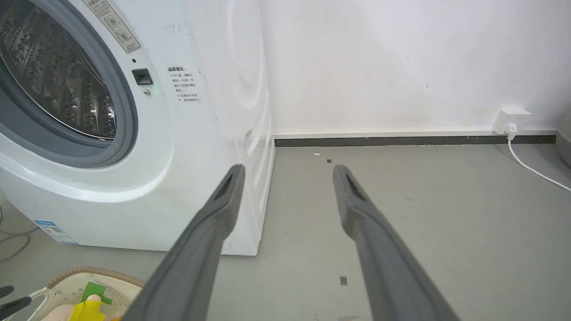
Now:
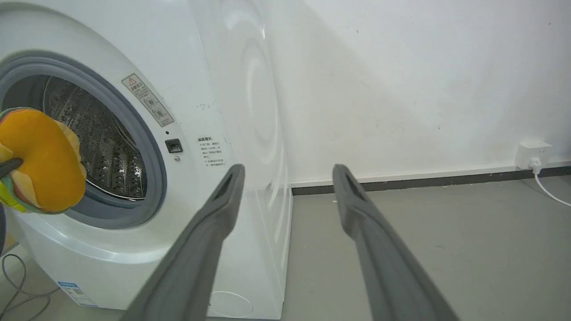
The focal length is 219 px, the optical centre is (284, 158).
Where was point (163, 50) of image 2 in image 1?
out of view
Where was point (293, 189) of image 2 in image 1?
[276, 140]
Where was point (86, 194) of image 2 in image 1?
[53, 131]
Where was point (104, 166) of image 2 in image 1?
[73, 105]
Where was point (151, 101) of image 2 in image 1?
[112, 21]
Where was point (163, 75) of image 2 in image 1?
out of view
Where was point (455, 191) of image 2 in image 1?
[431, 150]
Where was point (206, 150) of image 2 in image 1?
[178, 82]
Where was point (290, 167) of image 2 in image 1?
[274, 117]
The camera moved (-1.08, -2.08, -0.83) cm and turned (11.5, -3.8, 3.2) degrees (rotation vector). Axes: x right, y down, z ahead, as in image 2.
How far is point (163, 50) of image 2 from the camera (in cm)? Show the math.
Same point in image 1: out of view, so can't triangulate
Depth ≈ 26.1 cm
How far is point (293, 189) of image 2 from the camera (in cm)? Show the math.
Same point in image 1: (276, 140)
Lens distortion: small
Corrected for the turn = (276, 140) rotated by (-11.5, 3.8, -3.2) degrees = (291, 184)
Shift in y = 184 - 189 = -5 px, too small to triangulate
Depth ≈ 95.0 cm
